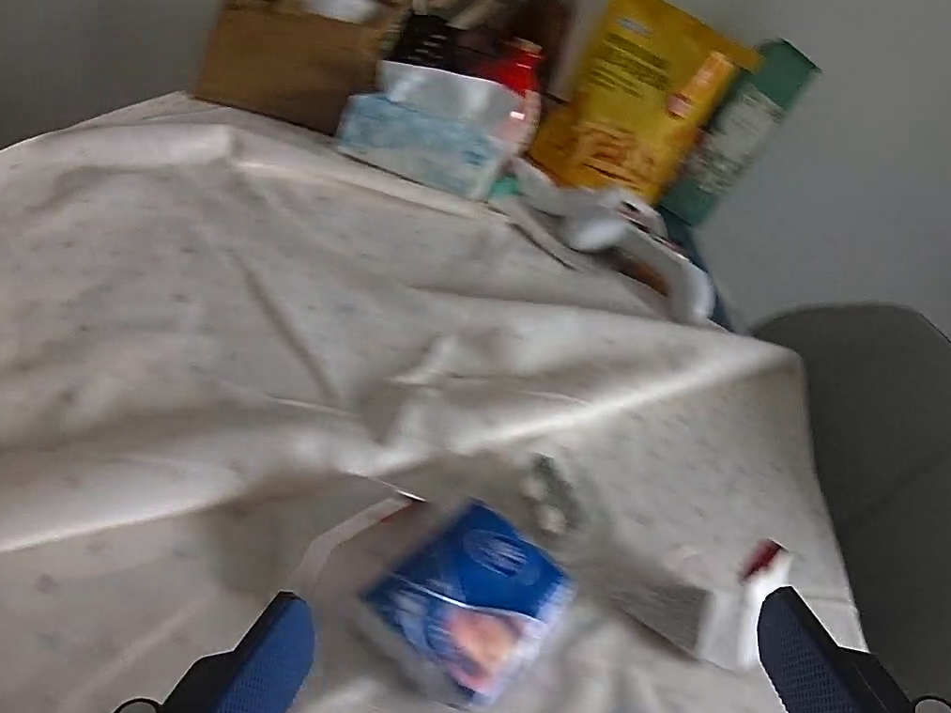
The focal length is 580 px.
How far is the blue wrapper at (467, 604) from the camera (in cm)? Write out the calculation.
True span ≈ 5.6 cm
Opposite edges: (413, 553), (528, 662)
Span in the image = √((528 − 413)² + (662 − 553)²) = 158 px
Distance from the camera = focal length × true span / span in the image = 580 × 5.6 / 158 = 20.6 cm
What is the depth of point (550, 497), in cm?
24.4
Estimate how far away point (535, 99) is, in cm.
56.3
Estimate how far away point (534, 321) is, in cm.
35.0
